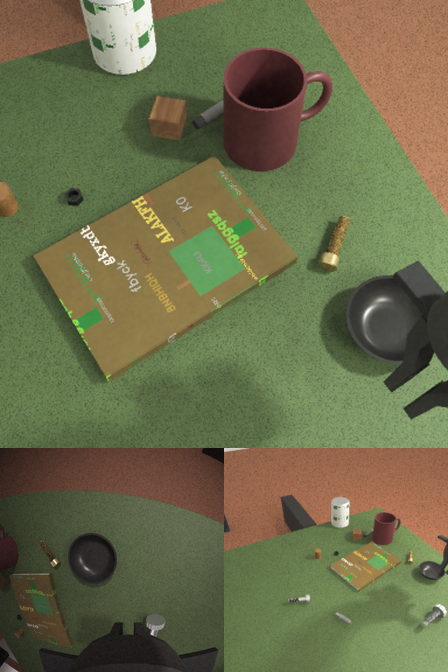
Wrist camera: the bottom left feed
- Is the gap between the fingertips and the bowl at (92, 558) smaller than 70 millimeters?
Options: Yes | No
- No
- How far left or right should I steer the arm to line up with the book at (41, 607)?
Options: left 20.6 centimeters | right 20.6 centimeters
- left 20.6 centimeters
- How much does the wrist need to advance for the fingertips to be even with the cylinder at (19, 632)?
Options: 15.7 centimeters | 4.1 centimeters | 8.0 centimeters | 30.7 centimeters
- 15.7 centimeters
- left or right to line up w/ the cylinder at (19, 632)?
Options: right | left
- left
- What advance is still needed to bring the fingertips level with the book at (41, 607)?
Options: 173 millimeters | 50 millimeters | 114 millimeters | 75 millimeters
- 114 millimeters
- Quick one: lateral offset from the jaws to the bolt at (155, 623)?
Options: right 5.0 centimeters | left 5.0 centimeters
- right 5.0 centimeters
